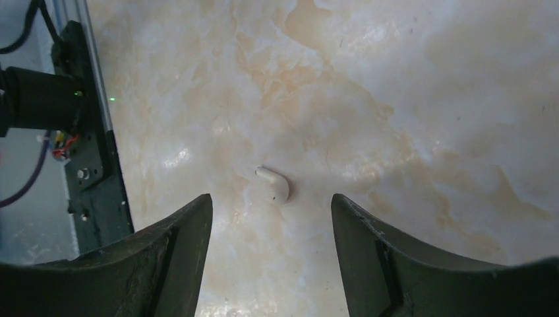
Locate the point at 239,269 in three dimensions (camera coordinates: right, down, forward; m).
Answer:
(-0.030, 0.082, 0.216)

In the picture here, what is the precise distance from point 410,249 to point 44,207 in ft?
1.647

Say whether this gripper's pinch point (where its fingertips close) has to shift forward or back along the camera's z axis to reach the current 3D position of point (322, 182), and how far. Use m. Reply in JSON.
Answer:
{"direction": "forward", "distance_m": 0.029}

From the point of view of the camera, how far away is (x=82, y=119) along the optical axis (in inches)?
12.75

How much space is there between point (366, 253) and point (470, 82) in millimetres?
101

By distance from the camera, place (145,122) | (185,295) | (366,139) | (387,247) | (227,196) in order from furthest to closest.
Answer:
1. (145,122)
2. (227,196)
3. (366,139)
4. (185,295)
5. (387,247)

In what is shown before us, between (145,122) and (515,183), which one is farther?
(145,122)

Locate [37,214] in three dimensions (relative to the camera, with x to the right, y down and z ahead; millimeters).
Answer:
(-365, 81, 424)

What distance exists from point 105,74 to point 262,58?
221mm

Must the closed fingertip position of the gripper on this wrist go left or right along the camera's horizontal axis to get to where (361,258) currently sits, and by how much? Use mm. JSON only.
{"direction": "right", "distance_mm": 32}

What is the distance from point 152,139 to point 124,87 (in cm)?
7.3

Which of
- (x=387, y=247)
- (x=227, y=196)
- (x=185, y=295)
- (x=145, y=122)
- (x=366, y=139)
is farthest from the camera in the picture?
(x=145, y=122)

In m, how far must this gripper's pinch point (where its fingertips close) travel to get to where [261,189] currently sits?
0.054

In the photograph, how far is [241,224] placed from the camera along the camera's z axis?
8.42 inches

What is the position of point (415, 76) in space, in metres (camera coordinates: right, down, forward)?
(0.071, -0.044, 0.147)

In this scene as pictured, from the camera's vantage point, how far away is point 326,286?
177 mm

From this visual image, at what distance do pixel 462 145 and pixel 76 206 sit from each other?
401 mm

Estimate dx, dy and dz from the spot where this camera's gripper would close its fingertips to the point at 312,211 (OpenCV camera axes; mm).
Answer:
(25, 12, 33)

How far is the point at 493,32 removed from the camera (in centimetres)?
12.9

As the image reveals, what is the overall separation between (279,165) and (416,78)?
96mm

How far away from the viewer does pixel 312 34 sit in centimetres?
17.9

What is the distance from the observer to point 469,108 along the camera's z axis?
0.135 m

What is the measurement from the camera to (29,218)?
43.9 cm

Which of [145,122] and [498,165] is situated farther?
[145,122]

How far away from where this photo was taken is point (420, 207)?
0.148 meters

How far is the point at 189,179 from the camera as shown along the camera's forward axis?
9.64 inches

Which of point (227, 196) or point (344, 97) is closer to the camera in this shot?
point (344, 97)
